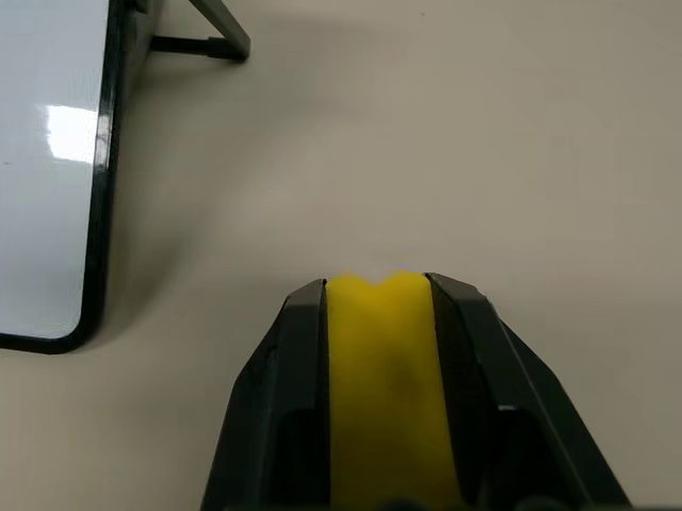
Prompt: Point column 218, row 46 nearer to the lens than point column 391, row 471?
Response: no

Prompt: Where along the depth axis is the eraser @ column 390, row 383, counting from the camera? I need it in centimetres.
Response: 8.4

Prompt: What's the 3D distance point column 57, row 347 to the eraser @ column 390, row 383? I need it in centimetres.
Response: 7.4

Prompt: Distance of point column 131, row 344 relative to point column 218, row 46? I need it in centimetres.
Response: 9.1

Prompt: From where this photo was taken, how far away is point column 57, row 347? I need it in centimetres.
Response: 9.3

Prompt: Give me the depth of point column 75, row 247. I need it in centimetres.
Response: 9.1

